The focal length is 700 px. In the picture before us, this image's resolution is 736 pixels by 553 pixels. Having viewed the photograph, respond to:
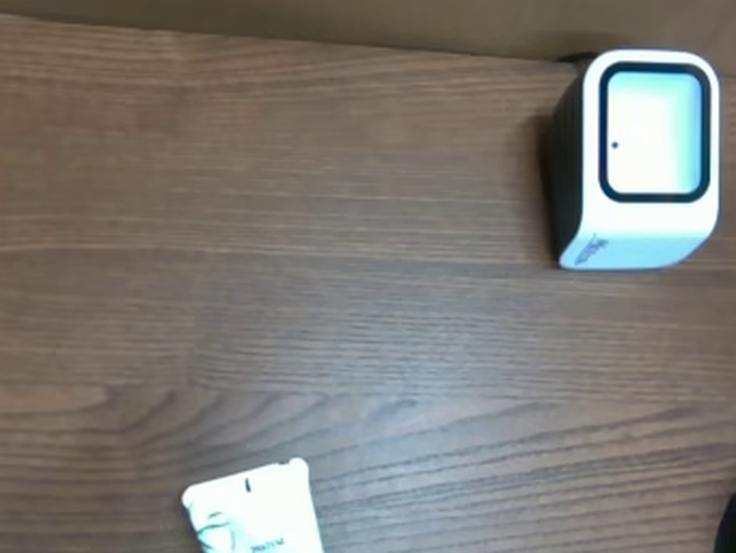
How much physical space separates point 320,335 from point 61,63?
0.259 metres

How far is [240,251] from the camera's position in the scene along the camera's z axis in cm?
45.2

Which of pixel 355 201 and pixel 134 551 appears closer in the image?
pixel 134 551

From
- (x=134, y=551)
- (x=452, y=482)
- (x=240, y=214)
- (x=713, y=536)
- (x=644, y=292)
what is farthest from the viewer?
(x=644, y=292)

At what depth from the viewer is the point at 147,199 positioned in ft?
1.483

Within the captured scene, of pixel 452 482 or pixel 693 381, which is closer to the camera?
pixel 452 482

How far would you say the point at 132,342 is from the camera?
1.386 ft

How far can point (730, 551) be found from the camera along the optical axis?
0.294 feet

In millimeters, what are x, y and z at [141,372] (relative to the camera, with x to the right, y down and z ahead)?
(-138, 58, 418)

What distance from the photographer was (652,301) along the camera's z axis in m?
0.490

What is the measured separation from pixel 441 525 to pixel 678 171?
259mm

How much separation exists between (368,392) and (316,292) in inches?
2.81

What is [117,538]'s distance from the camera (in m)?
0.388

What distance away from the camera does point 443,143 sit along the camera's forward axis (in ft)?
1.644

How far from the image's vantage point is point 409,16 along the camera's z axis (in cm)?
49.2

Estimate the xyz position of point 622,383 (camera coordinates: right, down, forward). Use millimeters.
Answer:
(167, 70, 468)

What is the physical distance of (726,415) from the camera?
474mm

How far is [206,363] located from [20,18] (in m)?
0.278

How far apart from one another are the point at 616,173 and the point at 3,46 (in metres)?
0.413

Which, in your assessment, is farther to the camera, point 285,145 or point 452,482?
point 285,145

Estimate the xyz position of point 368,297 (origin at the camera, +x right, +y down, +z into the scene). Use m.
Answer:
(-0.001, 0.013, 0.457)

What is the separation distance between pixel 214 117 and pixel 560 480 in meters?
0.328

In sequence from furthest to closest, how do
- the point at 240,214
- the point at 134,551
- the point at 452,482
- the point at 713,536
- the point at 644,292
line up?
1. the point at 644,292
2. the point at 240,214
3. the point at 452,482
4. the point at 134,551
5. the point at 713,536
